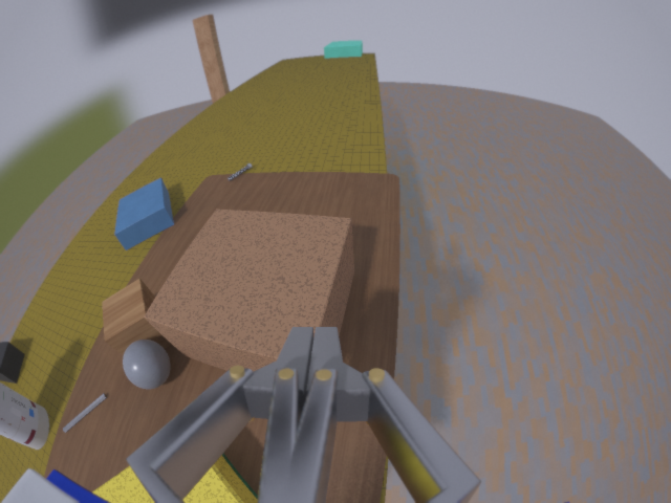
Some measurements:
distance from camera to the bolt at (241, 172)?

15.3 inches

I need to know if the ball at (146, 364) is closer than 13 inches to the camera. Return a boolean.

true

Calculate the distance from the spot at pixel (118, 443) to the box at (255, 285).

7.2 inches

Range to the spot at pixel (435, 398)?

34.4 inches

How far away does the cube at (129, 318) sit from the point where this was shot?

6.9 inches

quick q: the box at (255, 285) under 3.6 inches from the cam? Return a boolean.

false

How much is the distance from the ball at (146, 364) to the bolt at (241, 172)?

11.8 inches

